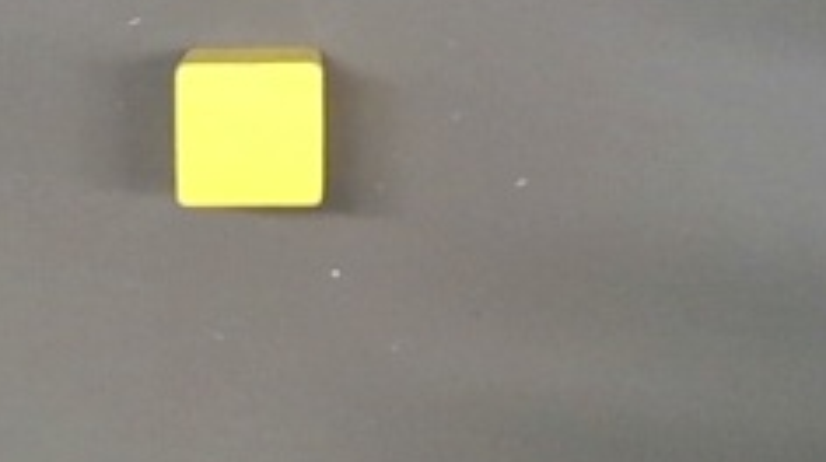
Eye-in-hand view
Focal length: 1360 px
(1) The yellow block — how wide is it in reality?
Solution: approximately 50 millimeters
(2) Where along the depth axis is the yellow block, counting from the camera?
Solution: approximately 461 millimeters
